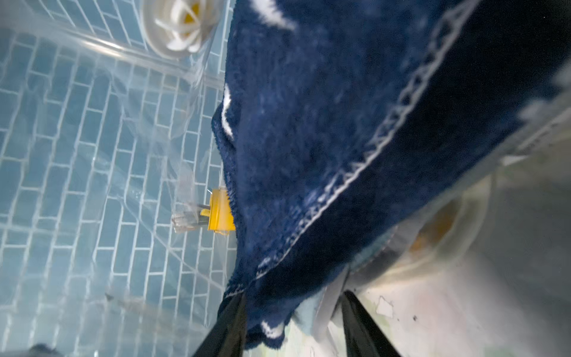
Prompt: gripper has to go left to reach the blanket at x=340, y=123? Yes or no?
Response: No

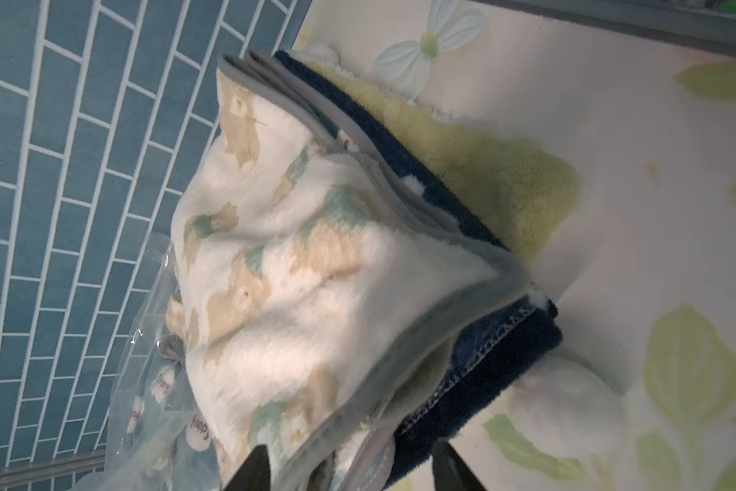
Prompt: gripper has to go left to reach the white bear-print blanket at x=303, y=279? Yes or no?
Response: Yes

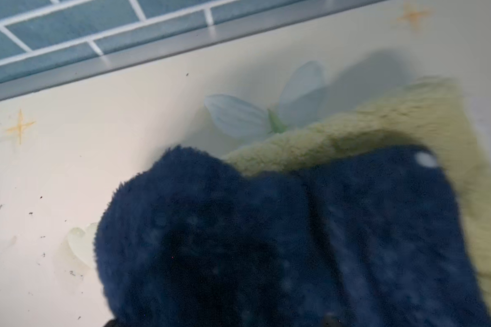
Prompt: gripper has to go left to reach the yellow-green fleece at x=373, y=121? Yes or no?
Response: No

